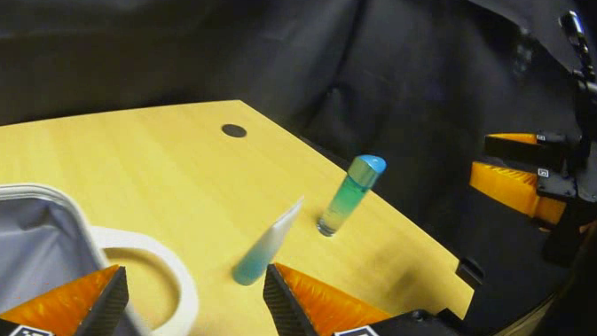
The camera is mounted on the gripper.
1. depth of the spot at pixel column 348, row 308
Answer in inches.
4 in
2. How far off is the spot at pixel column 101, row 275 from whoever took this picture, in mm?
103 mm
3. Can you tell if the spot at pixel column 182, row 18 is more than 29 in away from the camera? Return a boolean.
false
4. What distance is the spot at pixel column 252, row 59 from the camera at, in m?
0.59 m
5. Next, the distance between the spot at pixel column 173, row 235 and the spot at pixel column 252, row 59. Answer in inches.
19 in
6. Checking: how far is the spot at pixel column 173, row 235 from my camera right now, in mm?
267 mm
